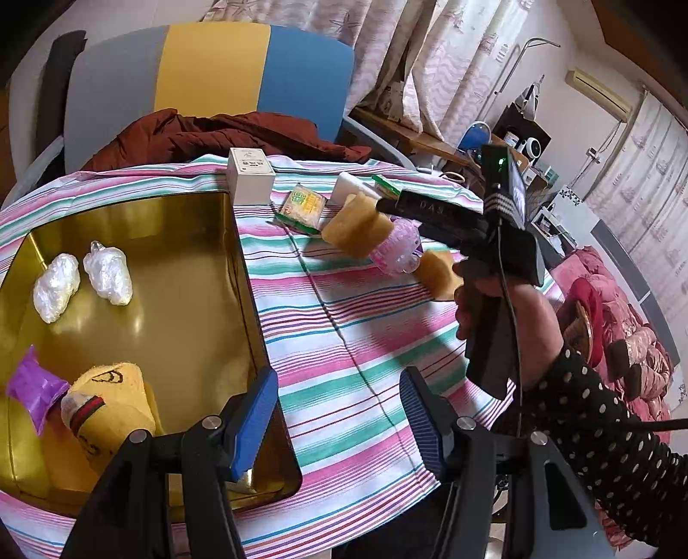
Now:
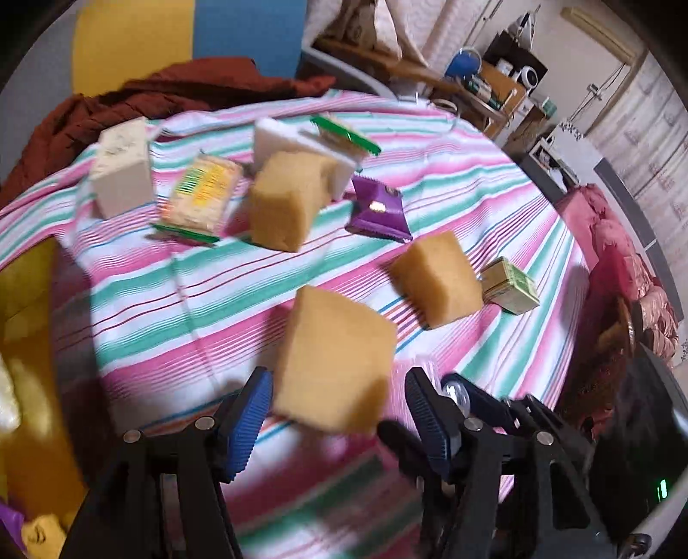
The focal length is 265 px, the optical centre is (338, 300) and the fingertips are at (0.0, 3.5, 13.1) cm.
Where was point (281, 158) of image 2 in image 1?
[362, 196]
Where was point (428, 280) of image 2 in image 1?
[435, 270]
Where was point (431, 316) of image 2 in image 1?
[437, 293]
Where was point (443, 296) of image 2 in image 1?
[447, 279]
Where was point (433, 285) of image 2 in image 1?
[439, 273]
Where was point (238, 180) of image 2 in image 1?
[323, 207]
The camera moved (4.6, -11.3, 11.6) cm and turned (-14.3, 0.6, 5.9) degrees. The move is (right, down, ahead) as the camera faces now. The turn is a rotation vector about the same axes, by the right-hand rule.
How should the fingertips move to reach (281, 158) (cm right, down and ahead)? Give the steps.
Match in image 1: (362, 196)
Lens distortion: too large to triangulate
Depth ≈ 18.3 cm
Right of the camera ≈ -4.5 cm
Down from the camera ≈ -11.2 cm
Offset = (right, down, depth) - fingertips = (-4.5, -11.2, 18.3) - (0.0, 3.5, 13.1) = (-4.5, -14.7, 5.2) cm
Between the fingers? no
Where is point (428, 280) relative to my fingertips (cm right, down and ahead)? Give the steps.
Match in image 1: (435, 270)
Lens distortion: small
With the camera's turn undone = (435, 270) rotated by (14.3, -0.6, -5.9) degrees = (431, 189)
Disparity in y = 189 - 280 = -91 px
Pixels from centre = 189 - 300 = -111 px
Depth = (focal length · move down - pixels from centre · move ahead) / disparity = (265 · (-11.3) - (-111) · 11.6) / (-91) = (-2994.5 - (-1287.6)) / (-91) = -1706.9 / (-91) = 18.8 cm
Right of the camera ≈ 6.6 cm
Down from the camera ≈ -1.5 cm
Offset = (right, down, depth) - fingertips = (6.6, -1.5, 18.8) - (0.0, 3.5, 13.1) = (6.6, -5.0, 5.7) cm
Between the fingers? no
